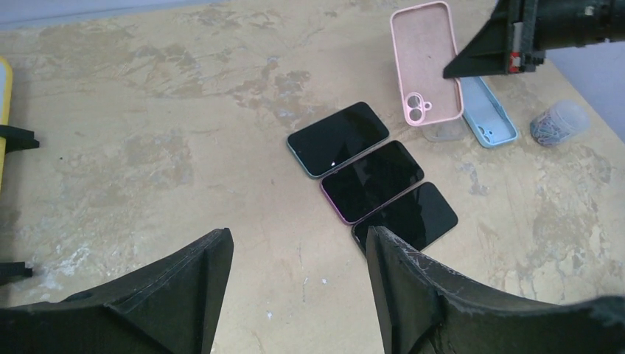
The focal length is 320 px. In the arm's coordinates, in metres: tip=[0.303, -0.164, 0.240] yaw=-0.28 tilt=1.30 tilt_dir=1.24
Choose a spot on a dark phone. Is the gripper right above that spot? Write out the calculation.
Dark phone: at (331, 141)
Where the gripper would land: (271, 294)
Gap right in the image ≈ 0.068 m
Gap up in the image ≈ 0.198 m
Image right, in the arm's axes = (cos(yaw), sin(yaw)) = (cos(-0.28), sin(-0.28)) = (0.961, -0.276)
Image up, in the arm's axes = (-sin(yaw), cos(yaw)) = (0.276, 0.961)
Move = gap right * image right + gap up * image up = 0.068 * (0.961, -0.276) + 0.198 * (0.276, 0.961) = (0.120, 0.172) m
New position = tip + move = (0.303, -0.164) + (0.120, 0.172) = (0.423, 0.008) m
Distance to move = sqrt(0.120^2 + 0.172^2) = 0.210 m
Lined up (within 0.02 m)? 0.210 >= 0.02, so no
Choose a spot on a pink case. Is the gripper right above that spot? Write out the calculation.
Pink case: at (421, 29)
Where the gripper would land: (271, 294)
Gap right in the image ≈ 0.166 m
Gap up in the image ≈ 0.313 m
Image right, in the arm's axes = (cos(yaw), sin(yaw)) = (cos(-0.28), sin(-0.28)) = (0.961, -0.276)
Image up, in the arm's axes = (-sin(yaw), cos(yaw)) = (0.276, 0.961)
Move = gap right * image right + gap up * image up = 0.166 * (0.961, -0.276) + 0.313 * (0.276, 0.961) = (0.246, 0.255) m
New position = tip + move = (0.303, -0.164) + (0.246, 0.255) = (0.549, 0.091) m
Distance to move = sqrt(0.246^2 + 0.255^2) = 0.354 m
Lined up (within 0.02 m)? 0.354 >= 0.02, so no
